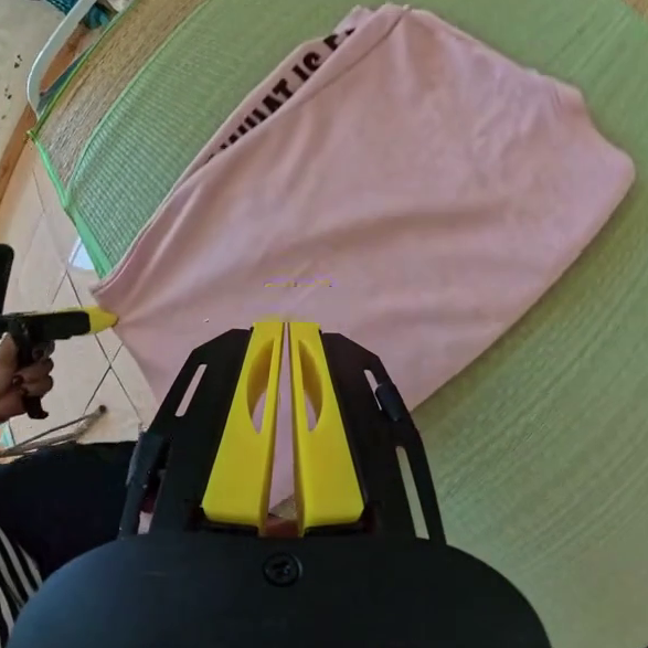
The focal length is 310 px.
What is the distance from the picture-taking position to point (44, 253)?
4.235ft

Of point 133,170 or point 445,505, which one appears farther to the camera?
point 133,170

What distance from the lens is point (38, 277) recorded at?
1314 millimetres

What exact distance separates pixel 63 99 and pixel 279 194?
60.5 cm

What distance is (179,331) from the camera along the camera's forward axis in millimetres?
277

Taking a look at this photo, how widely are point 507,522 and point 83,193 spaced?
62.6 cm

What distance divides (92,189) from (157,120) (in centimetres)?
13.7

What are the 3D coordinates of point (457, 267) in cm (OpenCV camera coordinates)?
(9.7, -4.0, 21.2)

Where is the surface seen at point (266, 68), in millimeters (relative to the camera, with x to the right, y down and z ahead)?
(-51, -268, 258)

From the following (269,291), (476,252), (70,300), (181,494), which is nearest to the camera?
(181,494)

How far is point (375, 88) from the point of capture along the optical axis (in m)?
0.221

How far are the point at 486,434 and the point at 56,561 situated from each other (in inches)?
17.18

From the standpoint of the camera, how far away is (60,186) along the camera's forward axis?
0.358m

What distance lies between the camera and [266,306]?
0.252 m

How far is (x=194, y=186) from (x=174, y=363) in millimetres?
174

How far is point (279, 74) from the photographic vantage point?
22.6 cm

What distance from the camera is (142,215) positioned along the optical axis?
30.0cm

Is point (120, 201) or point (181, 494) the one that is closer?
point (181, 494)

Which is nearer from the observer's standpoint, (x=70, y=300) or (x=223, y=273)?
(x=223, y=273)

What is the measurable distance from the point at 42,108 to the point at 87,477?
733mm

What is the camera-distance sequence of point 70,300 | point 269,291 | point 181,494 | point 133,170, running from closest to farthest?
point 181,494 → point 269,291 → point 133,170 → point 70,300

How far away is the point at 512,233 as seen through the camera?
0.657 ft

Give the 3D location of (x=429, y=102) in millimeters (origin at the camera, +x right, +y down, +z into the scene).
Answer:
(93, -181, 212)
